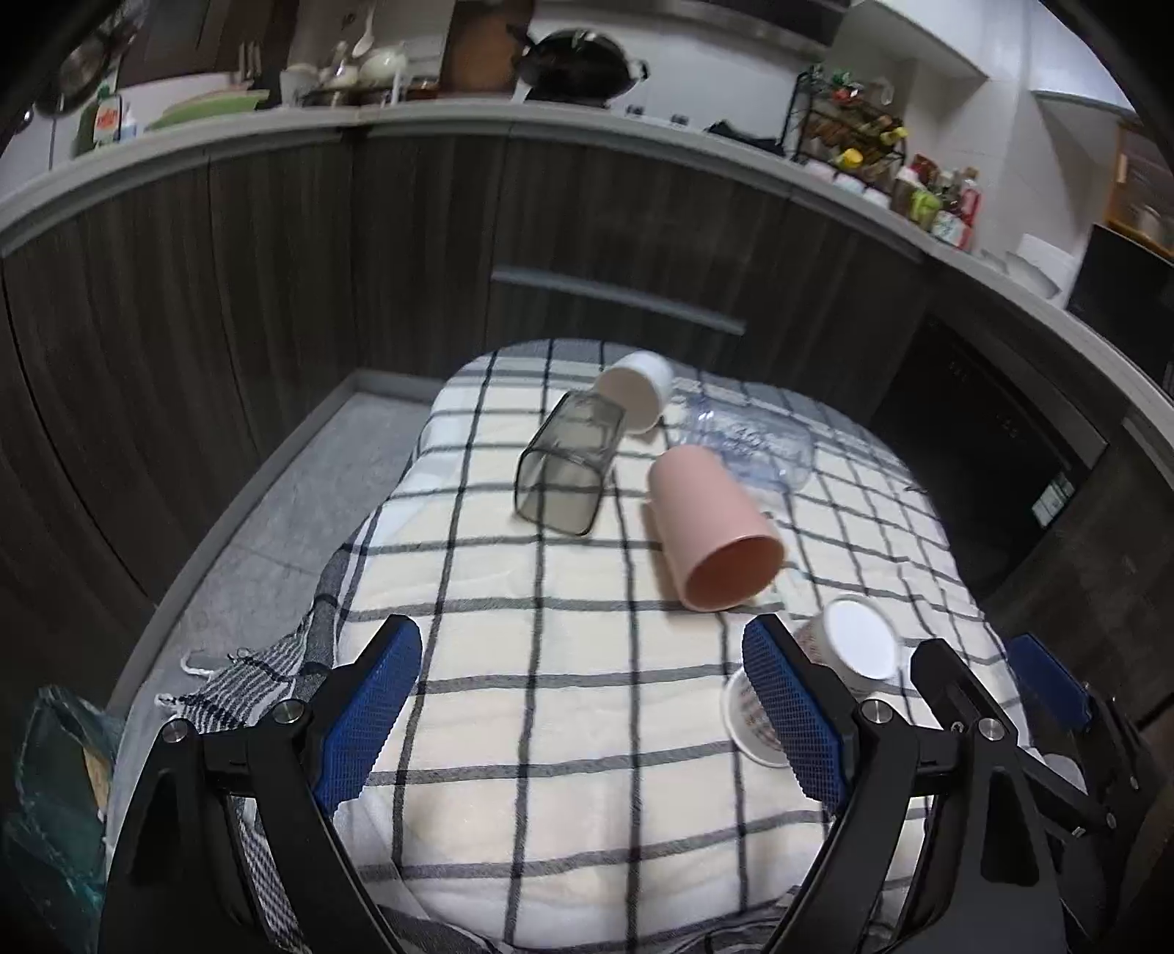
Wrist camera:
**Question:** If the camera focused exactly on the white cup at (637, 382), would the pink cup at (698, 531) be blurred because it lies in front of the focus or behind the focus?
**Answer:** in front of the focus

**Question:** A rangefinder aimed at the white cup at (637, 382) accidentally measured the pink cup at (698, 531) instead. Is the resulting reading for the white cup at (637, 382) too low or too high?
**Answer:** too low

